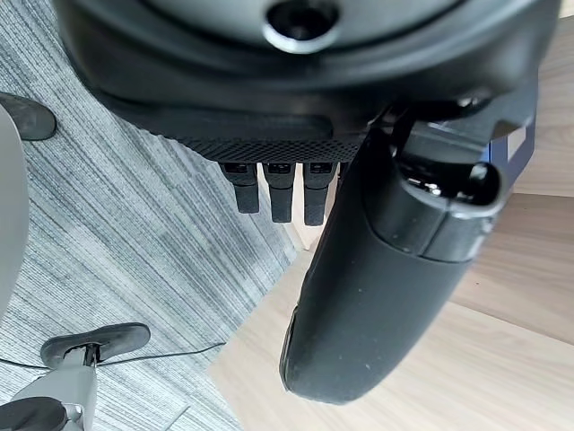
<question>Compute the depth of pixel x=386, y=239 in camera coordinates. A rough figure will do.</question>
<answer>Approximately 52 mm.</answer>
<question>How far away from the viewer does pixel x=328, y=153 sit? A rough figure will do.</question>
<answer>Approximately 93 mm.</answer>
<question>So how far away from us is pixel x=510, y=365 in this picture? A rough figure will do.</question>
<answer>Approximately 372 mm.</answer>
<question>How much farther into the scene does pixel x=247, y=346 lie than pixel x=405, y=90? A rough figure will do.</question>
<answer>Approximately 567 mm.</answer>
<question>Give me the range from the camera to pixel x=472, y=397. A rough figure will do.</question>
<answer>Approximately 370 mm.</answer>
